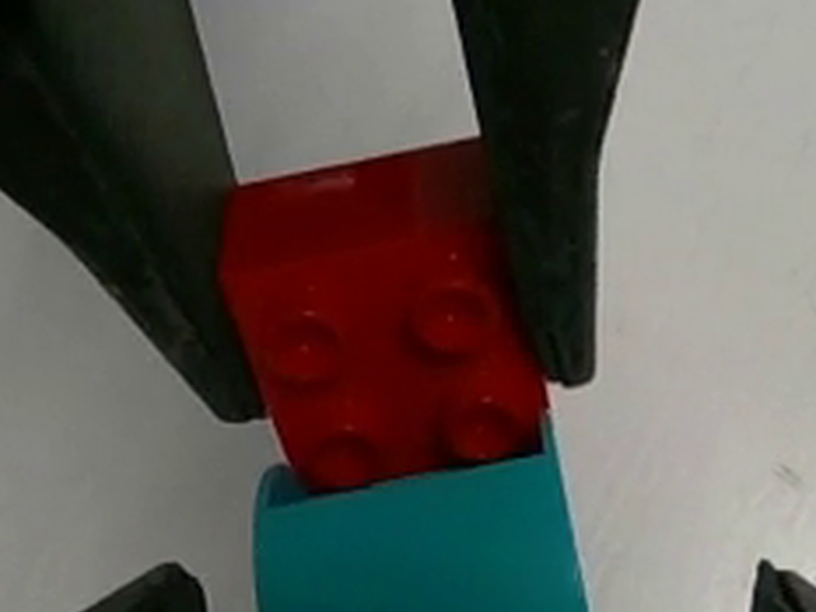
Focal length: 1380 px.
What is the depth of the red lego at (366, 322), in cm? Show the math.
Actual size ≈ 2.9 cm
Edge pixels: (245, 347), (510, 294)
Size in the image = sqrt((510 - 245)^2 + (347 - 294)^2) = 270 px
Depth = focal length * actual size / size in the image = 1380 * 2.9 / 270 = 14.8 cm
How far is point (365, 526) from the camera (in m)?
0.14
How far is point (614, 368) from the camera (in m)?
0.31
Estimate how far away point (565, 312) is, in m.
0.15
